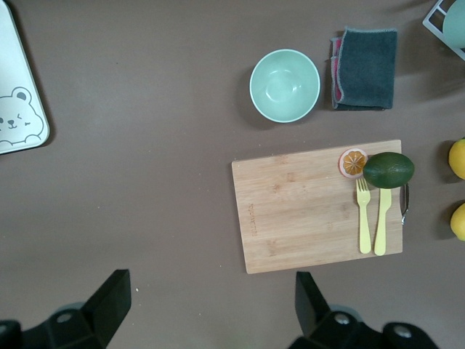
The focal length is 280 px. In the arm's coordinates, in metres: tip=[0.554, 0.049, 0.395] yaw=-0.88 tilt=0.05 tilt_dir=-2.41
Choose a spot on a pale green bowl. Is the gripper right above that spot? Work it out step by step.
Pale green bowl: at (285, 79)
Going straight down, the gripper lands at: (226, 172)
Offset right in the image: about 0.109 m
Offset up in the image: about 0.172 m
Image right, in the arm's axes = (cos(yaw), sin(yaw)) = (cos(-0.88), sin(-0.88)) = (0.637, -0.771)
Image up, in the arm's axes = (-sin(yaw), cos(yaw)) = (0.771, 0.637)
Move = offset right * image right + offset up * image up = 0.109 * (0.637, -0.771) + 0.172 * (0.771, 0.637) = (0.202, 0.026) m
New position = tip + move = (0.554, 0.049) + (0.202, 0.026) = (0.756, 0.075) m
Length of the move = sqrt(0.202^2 + 0.026^2) = 0.204 m
Lined up (within 0.02 m)? 0.204 >= 0.02, so no
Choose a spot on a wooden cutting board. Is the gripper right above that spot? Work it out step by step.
Wooden cutting board: at (298, 207)
Going straight down, the gripper lands at: (226, 172)
Offset right in the image: about 0.141 m
Offset up in the image: about -0.071 m
Image right, in the arm's axes = (cos(yaw), sin(yaw)) = (cos(-0.88), sin(-0.88)) = (0.637, -0.771)
Image up, in the arm's axes = (-sin(yaw), cos(yaw)) = (0.771, 0.637)
Move = offset right * image right + offset up * image up = 0.141 * (0.637, -0.771) + (-0.071) * (0.771, 0.637) = (0.035, -0.154) m
New position = tip + move = (0.554, 0.049) + (0.035, -0.154) = (0.589, -0.105) m
Length of the move = sqrt(0.035^2 + (-0.154)^2) = 0.158 m
Lined up (within 0.02 m)? 0.158 >= 0.02, so no
